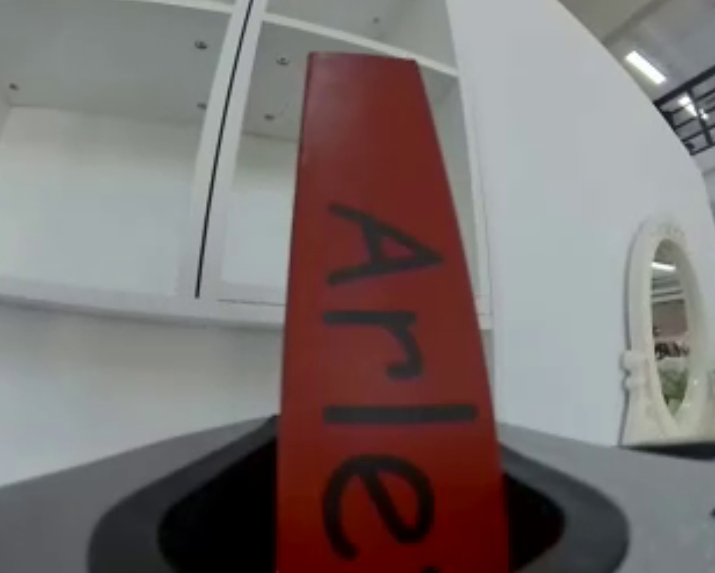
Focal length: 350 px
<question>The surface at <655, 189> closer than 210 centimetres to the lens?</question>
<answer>Yes.</answer>
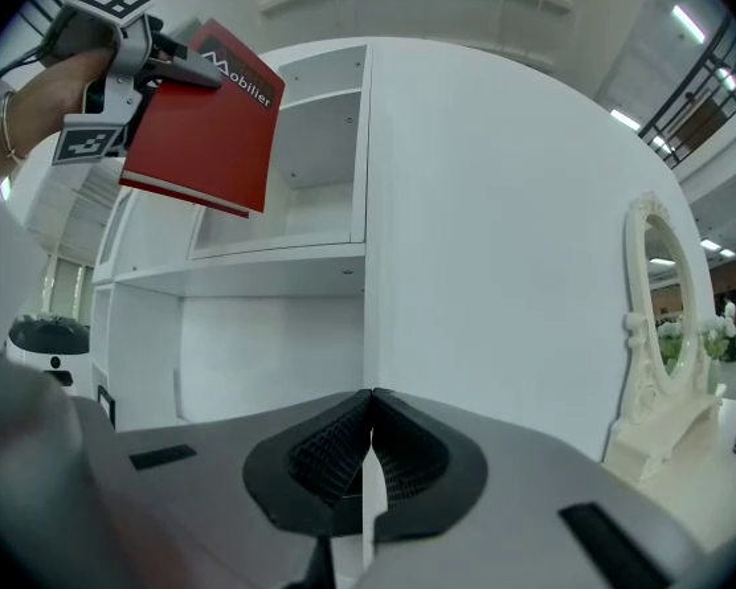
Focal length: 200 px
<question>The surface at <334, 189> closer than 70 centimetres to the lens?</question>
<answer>Yes.</answer>
